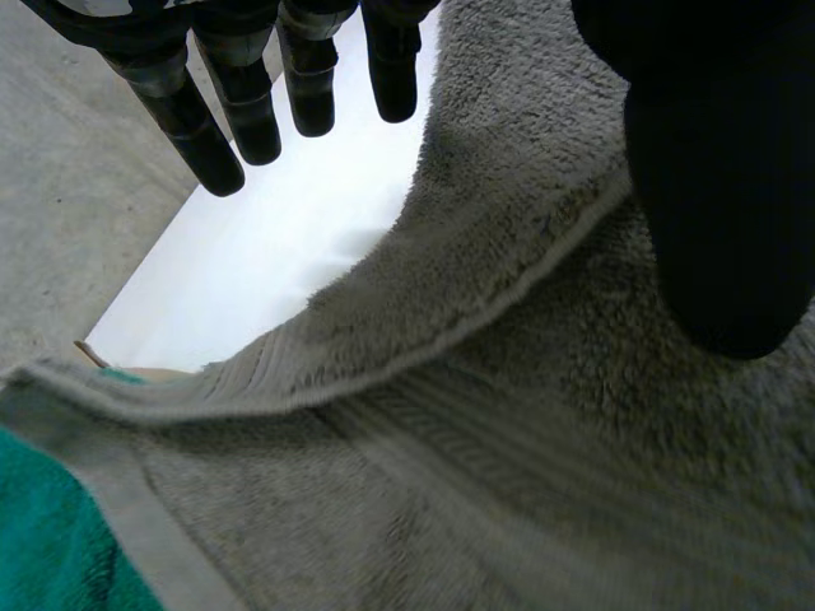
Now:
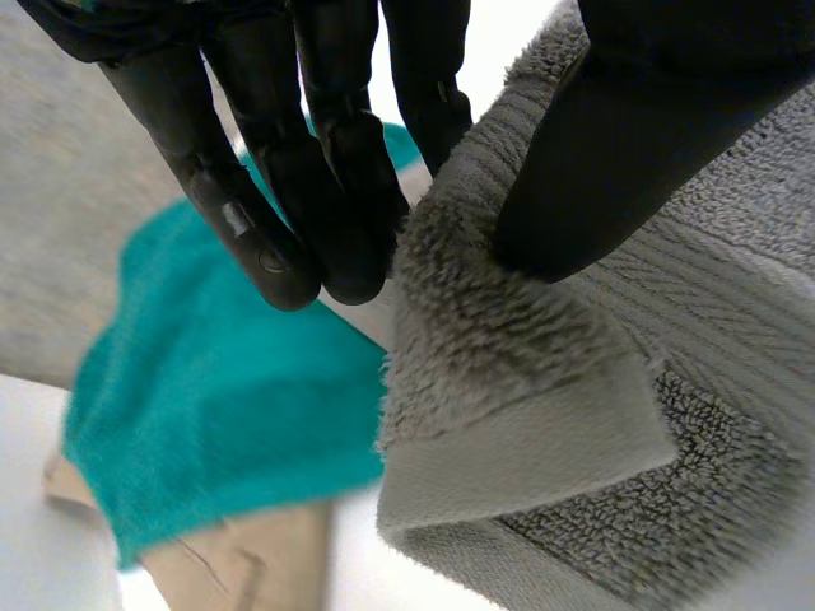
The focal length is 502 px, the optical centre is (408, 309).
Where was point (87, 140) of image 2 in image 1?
out of view
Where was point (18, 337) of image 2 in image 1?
out of view
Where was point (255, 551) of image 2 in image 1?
out of view
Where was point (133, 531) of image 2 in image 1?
out of view
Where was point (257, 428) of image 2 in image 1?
out of view
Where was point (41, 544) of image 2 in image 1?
out of view
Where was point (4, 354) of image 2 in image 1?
out of view
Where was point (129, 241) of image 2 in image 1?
out of view
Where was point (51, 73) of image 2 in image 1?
out of view
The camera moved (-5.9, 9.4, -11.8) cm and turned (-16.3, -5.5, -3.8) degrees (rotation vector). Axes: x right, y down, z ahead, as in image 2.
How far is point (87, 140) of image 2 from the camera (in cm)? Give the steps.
In image 1: out of view, so can't triangulate
Estimated depth ≈ 52.7 cm
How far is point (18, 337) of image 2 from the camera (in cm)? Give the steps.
In image 1: out of view, so can't triangulate
Estimated depth ≈ 56.4 cm
